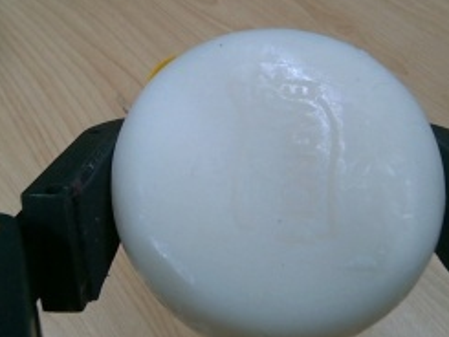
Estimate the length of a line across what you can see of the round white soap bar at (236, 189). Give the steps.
Actual size ≈ 6.3 cm
Endpoints: (112, 189), (442, 189)
Size in pixels = 442 − 112 = 330 px
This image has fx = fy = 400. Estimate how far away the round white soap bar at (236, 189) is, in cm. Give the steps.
Depth = focal length × actual size / size in pixels = 400 × 6.3 / 330 = 7.6 cm
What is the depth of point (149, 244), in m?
0.071
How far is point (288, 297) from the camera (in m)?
0.067
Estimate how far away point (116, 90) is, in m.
0.269
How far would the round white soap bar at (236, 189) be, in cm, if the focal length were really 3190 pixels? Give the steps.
Depth = focal length × actual size / size in pixels = 3190 × 6.3 / 330 = 60.9 cm
